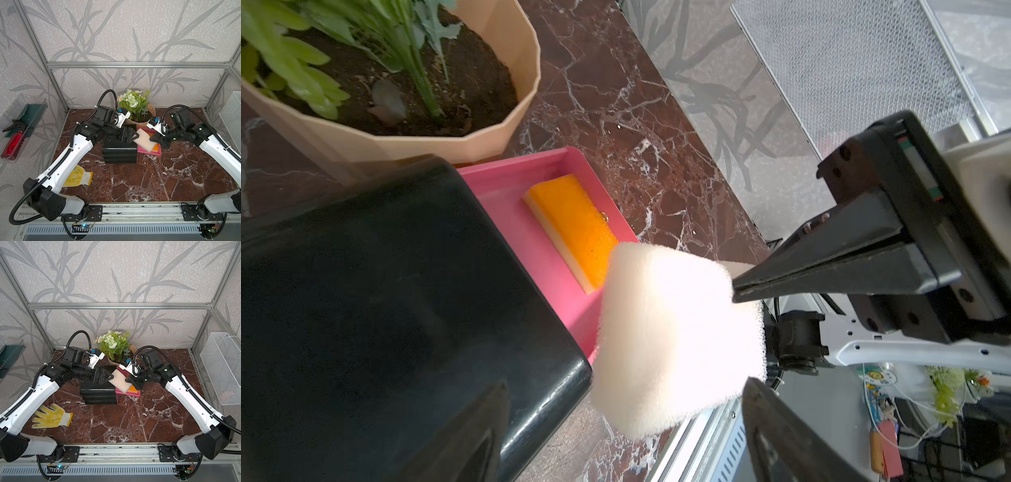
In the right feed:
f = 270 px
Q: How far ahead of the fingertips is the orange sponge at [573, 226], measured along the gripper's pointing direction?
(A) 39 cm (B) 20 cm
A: (B) 20 cm
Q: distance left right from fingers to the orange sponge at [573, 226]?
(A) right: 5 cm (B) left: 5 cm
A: (B) left: 5 cm
